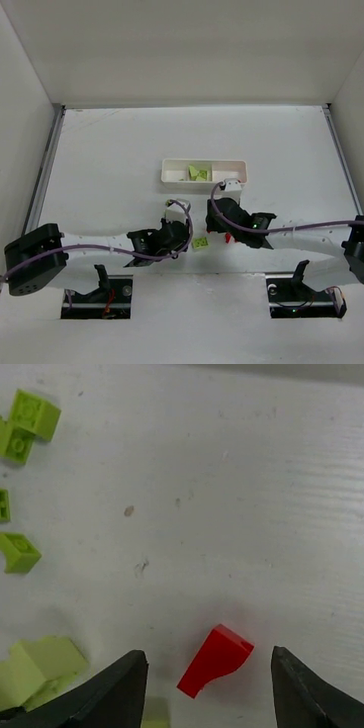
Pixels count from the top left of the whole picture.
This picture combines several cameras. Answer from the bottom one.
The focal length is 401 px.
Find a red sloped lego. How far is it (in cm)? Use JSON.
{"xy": [215, 659], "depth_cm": 17.2}
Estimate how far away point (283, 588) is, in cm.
17.7
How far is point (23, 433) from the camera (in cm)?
19.0
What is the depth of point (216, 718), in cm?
18.9
